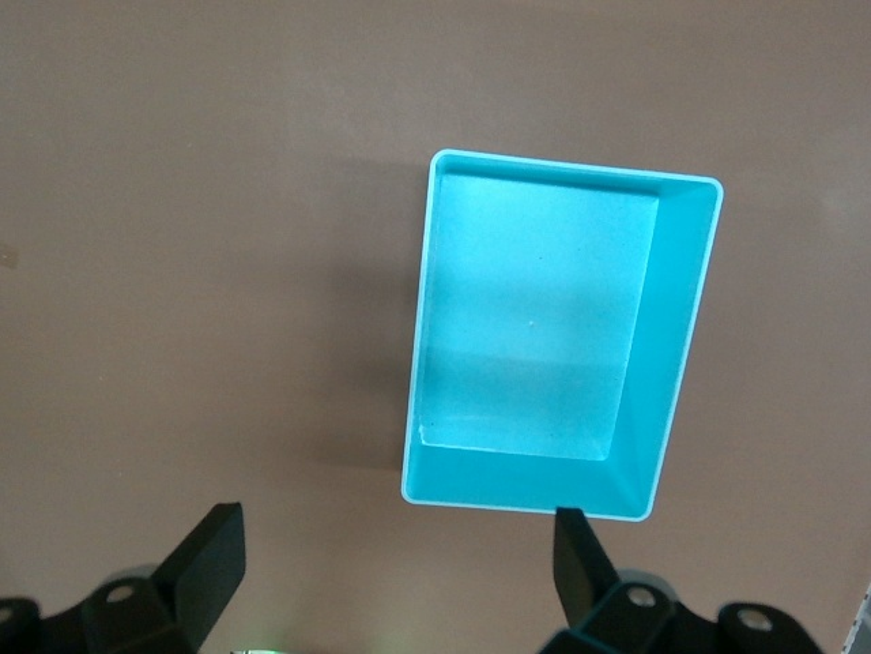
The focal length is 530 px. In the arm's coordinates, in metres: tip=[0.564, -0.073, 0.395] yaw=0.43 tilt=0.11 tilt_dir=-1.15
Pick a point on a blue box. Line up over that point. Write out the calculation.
Blue box: at (564, 269)
Going straight down, the gripper lands at: (422, 320)
Gap right in the picture ≈ 0.145 m
Gap up in the picture ≈ 0.033 m
Picture right, in the arm's axes = (cos(yaw), sin(yaw)) = (cos(0.43), sin(0.43)) = (0.909, 0.417)
Picture up, in the arm's axes = (-sin(yaw), cos(yaw)) = (-0.417, 0.909)
Move = gap right × picture right + gap up × picture up = 0.145 × (0.909, 0.417) + 0.033 × (-0.417, 0.909) = (0.118, 0.090) m
New position = tip + move = (0.564, -0.073) + (0.118, 0.090) = (0.682, 0.017) m
Length of the move = √(0.118² + 0.090²) = 0.148 m
Lined up to begin with (within 0.02 m)? 0.148 ≥ 0.02, so no
